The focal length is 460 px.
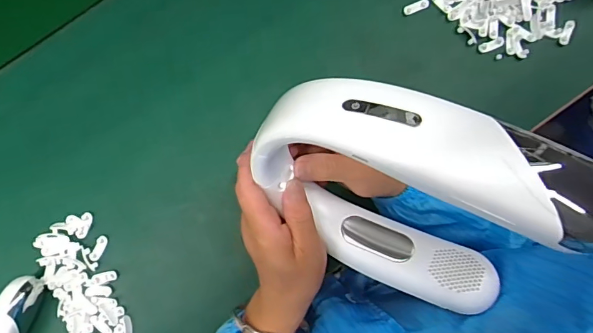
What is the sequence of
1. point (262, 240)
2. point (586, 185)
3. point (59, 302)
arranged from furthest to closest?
1. point (59, 302)
2. point (262, 240)
3. point (586, 185)

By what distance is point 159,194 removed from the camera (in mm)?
495

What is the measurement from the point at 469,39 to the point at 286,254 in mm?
350

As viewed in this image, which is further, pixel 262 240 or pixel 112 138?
pixel 112 138

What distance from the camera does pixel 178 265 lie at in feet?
1.61

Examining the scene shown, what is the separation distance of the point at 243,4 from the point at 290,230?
325mm

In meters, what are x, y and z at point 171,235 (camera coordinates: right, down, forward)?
(-0.137, 0.076, 0.493)

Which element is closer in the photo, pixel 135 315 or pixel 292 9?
pixel 135 315

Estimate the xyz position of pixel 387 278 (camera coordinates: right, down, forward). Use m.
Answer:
(0.072, 0.090, 0.370)

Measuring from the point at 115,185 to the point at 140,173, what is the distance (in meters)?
0.03

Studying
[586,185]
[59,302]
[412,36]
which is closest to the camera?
[586,185]

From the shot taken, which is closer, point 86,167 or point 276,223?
point 276,223

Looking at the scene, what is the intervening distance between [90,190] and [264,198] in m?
0.25

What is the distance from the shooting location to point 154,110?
0.49m

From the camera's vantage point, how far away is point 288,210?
35.6cm

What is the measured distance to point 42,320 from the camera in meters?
0.48

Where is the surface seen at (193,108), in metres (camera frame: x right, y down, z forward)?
(-0.114, -0.064, 0.495)

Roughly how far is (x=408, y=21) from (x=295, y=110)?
32.0 cm

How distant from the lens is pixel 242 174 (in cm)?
35.1

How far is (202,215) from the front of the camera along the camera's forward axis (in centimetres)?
49.1

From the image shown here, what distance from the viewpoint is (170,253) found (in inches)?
19.38

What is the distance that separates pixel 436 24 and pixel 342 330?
1.165 feet

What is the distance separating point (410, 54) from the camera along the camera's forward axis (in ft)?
1.75
